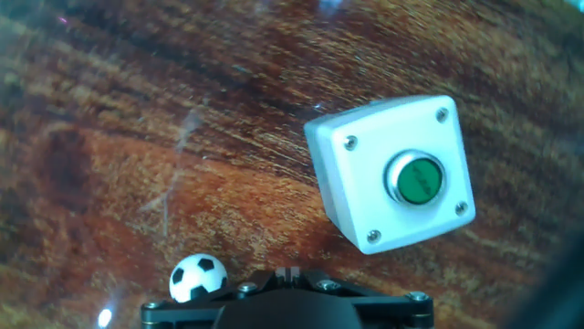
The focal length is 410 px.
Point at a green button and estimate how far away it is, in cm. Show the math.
Pixel: (421, 175)
Edge pixels: (420, 159), (420, 204)
Size in pixels = 204 - 159 = 45 px
Physical size ≈ 2.3 cm
Depth = focal length · physical size / size in pixels = 410 · 2.3 / 45 = 21.0 cm
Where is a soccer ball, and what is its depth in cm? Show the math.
Pixel: (199, 273)
Edge pixels: (169, 286), (222, 265)
Size in pixels = √((222 - 169)² + (286 - 265)²) = 57 px
Physical size ≈ 3.4 cm
Depth = focal length · physical size / size in pixels = 410 · 3.4 / 57 = 24.5 cm
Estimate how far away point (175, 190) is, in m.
0.27
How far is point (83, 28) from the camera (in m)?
0.25
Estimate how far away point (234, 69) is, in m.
0.27
